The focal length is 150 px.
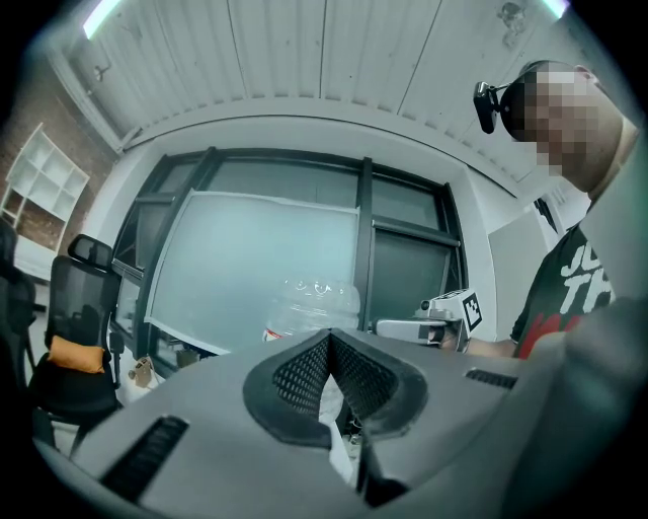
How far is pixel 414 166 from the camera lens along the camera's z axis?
1271 mm

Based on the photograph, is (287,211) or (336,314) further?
(287,211)

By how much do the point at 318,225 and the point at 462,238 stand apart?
129.5 cm

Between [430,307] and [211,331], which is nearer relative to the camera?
[430,307]

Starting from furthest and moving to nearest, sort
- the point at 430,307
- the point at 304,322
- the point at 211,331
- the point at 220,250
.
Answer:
the point at 220,250 → the point at 211,331 → the point at 304,322 → the point at 430,307

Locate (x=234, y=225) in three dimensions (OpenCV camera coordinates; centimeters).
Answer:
(-72.1, -25.9, 109.1)

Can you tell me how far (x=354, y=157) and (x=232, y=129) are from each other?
1.25 meters

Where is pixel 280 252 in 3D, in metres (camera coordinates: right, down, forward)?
(-0.317, -0.038, 1.059)

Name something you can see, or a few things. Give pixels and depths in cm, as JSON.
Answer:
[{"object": "bottle", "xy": [312, 302], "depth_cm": 34.6}]

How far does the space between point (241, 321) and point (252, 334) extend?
0.11m

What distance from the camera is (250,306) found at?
942 mm

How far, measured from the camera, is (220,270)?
3.246ft

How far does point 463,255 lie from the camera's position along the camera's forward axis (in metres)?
1.06

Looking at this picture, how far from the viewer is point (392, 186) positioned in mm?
1441

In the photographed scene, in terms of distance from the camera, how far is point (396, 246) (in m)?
1.18

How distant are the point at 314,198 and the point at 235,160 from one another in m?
1.06

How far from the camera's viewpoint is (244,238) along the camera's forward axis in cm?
106.8

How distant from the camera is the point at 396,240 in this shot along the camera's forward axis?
119.8 cm
